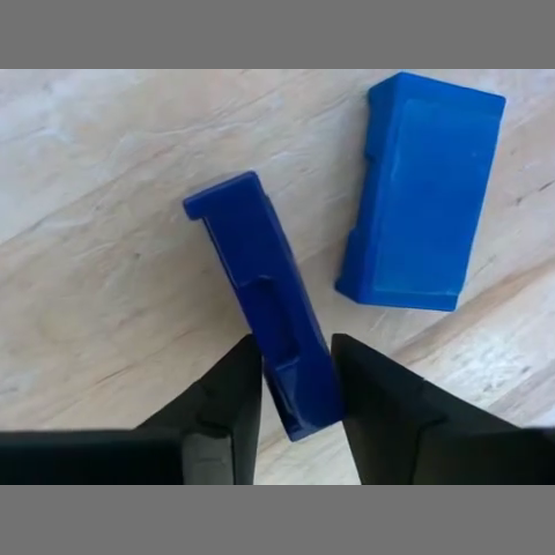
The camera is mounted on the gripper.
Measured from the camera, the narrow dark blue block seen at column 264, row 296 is 7.8cm away.
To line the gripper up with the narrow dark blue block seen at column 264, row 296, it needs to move 0.9cm left.
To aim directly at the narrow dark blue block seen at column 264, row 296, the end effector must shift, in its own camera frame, up.
